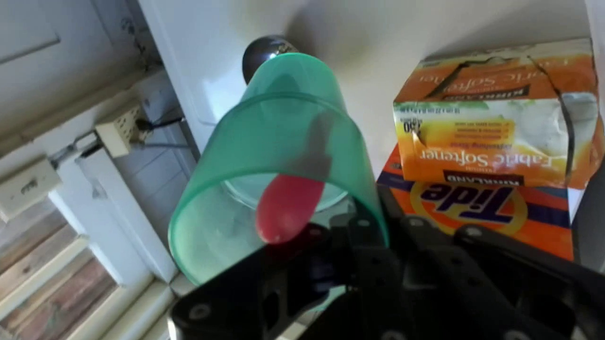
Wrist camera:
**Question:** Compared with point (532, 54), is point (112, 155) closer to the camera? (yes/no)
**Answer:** No

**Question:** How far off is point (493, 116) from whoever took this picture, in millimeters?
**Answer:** 326 mm

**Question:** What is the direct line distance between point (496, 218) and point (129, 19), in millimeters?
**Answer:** 877 mm

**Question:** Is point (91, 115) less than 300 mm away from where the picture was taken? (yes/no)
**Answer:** No

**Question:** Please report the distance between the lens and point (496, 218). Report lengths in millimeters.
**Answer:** 401 mm

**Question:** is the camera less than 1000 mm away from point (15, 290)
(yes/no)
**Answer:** Yes

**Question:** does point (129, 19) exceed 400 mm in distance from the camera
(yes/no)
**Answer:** Yes

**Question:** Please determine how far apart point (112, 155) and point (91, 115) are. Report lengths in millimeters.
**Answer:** 97 mm

